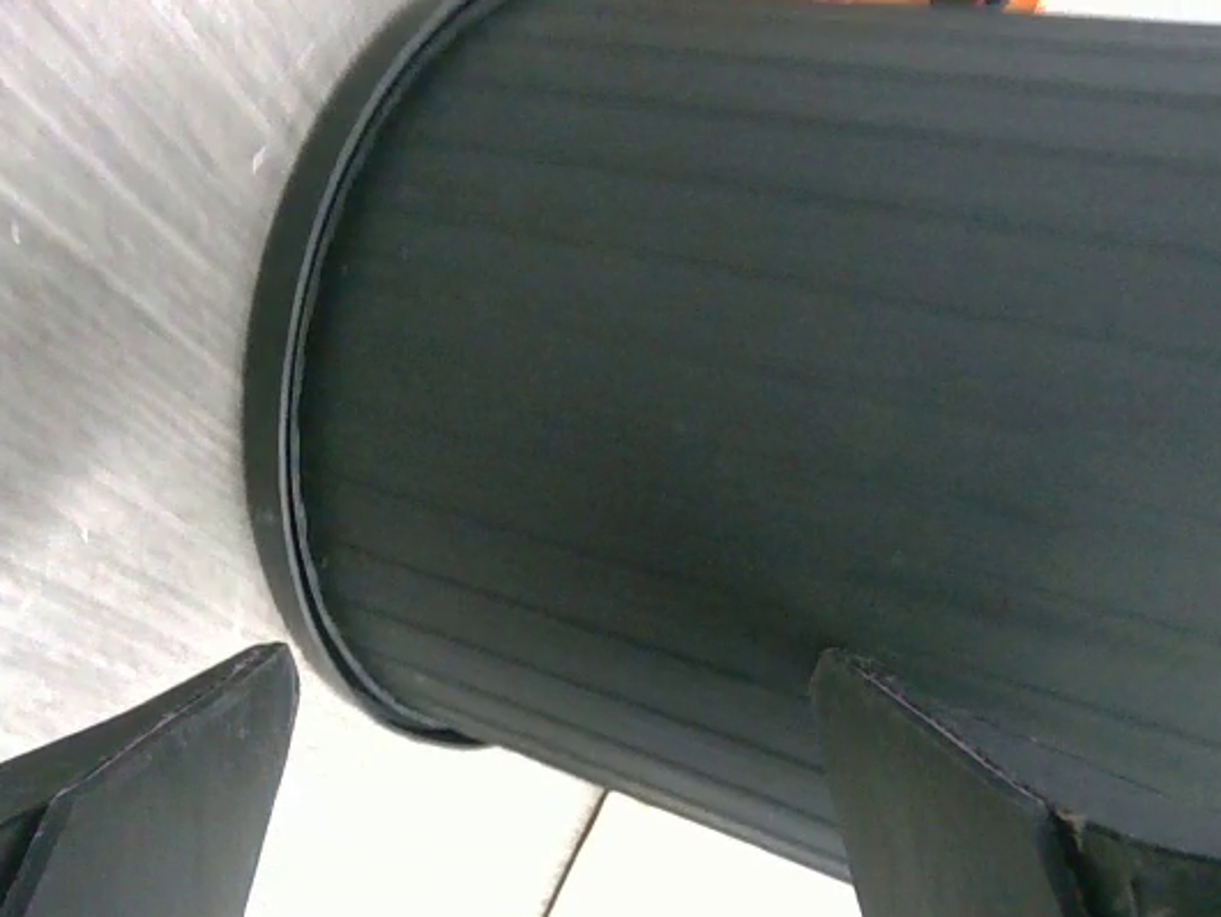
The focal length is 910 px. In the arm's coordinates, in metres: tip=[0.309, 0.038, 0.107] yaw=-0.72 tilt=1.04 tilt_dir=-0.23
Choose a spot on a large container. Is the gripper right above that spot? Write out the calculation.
Large container: pixel (710, 342)
Spot straight below the gripper: (191, 534)
Gap right in the image ≈ 0.052 m
Gap up in the image ≈ 0.044 m
Image right, in the arm's axes = (cos(yaw), sin(yaw)) = (cos(-0.72), sin(-0.72)) = (0.752, -0.659)
Image up, in the arm's axes = (-sin(yaw), cos(yaw)) = (0.659, 0.752)
Move = gap right · image right + gap up · image up = 0.052 · (0.752, -0.659) + 0.044 · (0.659, 0.752) = (0.068, -0.001) m
Goal = tip + move = (0.309, 0.038) + (0.068, -0.001) = (0.377, 0.037) m
Distance to move = √(0.068² + (-0.001)²) = 0.068 m
Lined up (within 0.02 m)? 0.068 ≥ 0.02, so no
